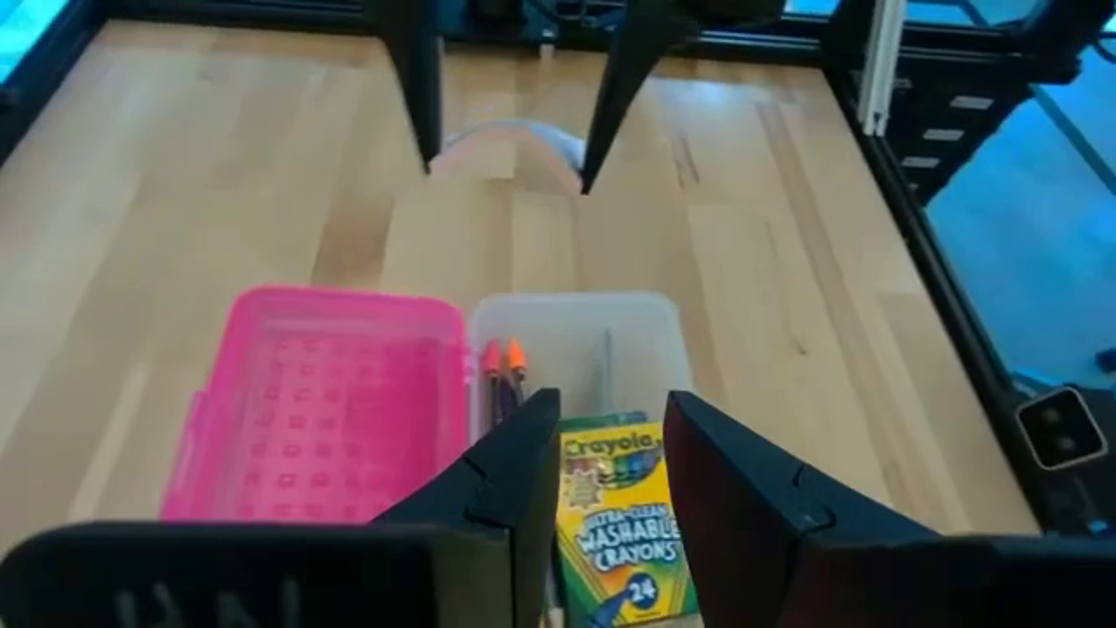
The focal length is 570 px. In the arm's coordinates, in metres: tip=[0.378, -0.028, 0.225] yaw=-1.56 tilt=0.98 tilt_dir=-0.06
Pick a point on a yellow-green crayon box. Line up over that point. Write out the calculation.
Yellow-green crayon box: pixel (625, 574)
Going straight down, the gripper lands at: (537, 616)
Gap right in the image ≈ 0.039 m
Gap up in the image ≈ 0.013 m
Image right, in the arm's axes = (cos(yaw), sin(yaw)) = (cos(-1.56), sin(-1.56)) = (0.011, -1.000)
Image up, in the arm's axes = (-sin(yaw), cos(yaw)) = (1.000, 0.011)
Move = gap right × image right + gap up × image up = 0.039 × (0.011, -1.000) + 0.013 × (1.000, 0.011) = (0.013, -0.039) m
New position = tip + move = (0.378, -0.028) + (0.013, -0.039) = (0.391, -0.067) m
Distance to move = √(0.013² + (-0.039)²) = 0.041 m
Already lined up (within 0.02 m)? 0.041 ≥ 0.02, so no
